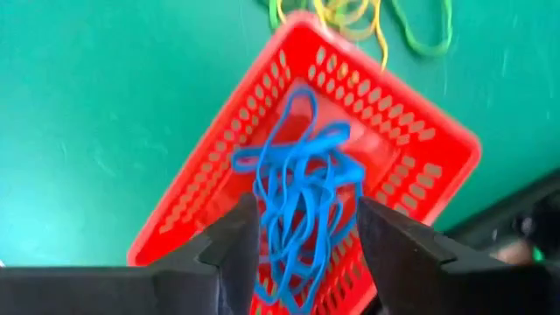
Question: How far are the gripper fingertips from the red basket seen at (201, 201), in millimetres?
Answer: Around 95mm.

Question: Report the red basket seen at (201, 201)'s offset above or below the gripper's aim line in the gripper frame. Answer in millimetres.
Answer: 33mm down.

